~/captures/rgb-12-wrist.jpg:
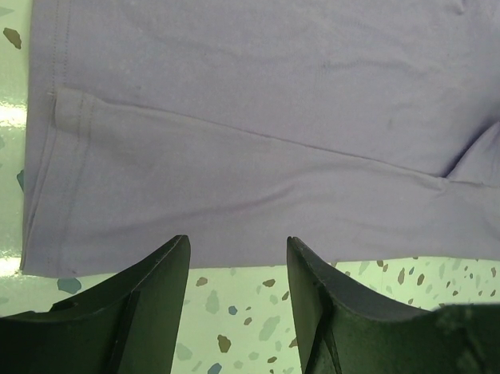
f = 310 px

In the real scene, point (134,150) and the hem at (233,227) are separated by 10.2 centimetres, point to point.
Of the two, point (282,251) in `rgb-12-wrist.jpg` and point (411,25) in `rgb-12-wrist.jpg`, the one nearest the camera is point (282,251) in `rgb-12-wrist.jpg`.
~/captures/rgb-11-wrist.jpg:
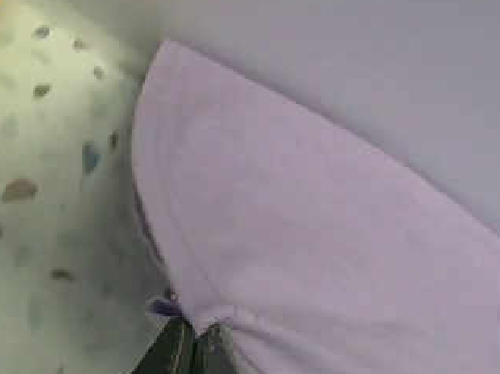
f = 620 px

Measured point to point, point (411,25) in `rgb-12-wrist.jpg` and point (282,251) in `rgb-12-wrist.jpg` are 28.9 centimetres apart.
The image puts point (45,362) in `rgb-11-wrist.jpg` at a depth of 32.2 centimetres.
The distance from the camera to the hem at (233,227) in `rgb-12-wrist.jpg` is 27.0 centimetres.
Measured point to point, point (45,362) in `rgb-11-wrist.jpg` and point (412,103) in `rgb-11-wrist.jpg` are 29.3 centimetres apart.
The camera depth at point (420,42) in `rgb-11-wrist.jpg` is 39.2 centimetres.
